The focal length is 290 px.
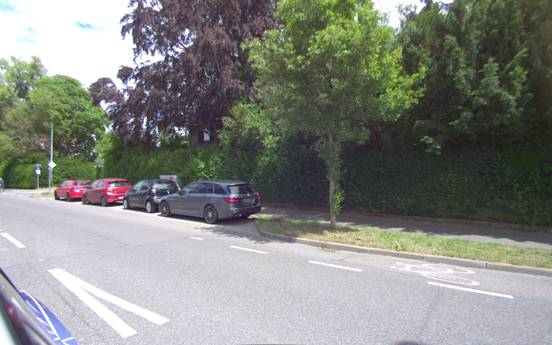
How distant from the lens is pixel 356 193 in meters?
10.7

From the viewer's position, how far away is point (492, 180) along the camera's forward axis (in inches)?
321

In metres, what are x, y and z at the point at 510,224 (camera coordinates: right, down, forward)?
(6.54, 1.41, 7.86)

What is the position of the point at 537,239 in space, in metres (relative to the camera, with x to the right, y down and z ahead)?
(6.48, 1.62, 6.99)

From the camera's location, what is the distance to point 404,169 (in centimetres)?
970

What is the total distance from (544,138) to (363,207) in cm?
532

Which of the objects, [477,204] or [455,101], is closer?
[455,101]

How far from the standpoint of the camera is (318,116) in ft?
22.6

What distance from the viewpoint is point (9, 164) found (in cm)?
4146

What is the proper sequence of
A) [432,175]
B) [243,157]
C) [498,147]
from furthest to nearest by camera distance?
[243,157]
[432,175]
[498,147]

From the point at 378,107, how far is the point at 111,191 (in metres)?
14.0

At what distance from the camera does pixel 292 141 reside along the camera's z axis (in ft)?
43.2

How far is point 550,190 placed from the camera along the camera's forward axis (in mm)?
7362

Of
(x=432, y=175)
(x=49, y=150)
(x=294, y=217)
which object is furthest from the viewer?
(x=49, y=150)

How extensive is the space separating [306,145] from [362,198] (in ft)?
11.5

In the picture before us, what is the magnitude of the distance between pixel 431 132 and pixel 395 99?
10.1 feet

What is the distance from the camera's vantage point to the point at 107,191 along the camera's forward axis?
50.5ft

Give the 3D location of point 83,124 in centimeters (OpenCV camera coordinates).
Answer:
(-2657, -651, 4049)

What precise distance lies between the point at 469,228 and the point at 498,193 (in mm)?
1284

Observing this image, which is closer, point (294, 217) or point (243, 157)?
point (294, 217)

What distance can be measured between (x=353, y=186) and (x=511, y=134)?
477cm

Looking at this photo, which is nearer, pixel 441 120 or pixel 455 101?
pixel 455 101

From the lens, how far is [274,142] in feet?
45.3
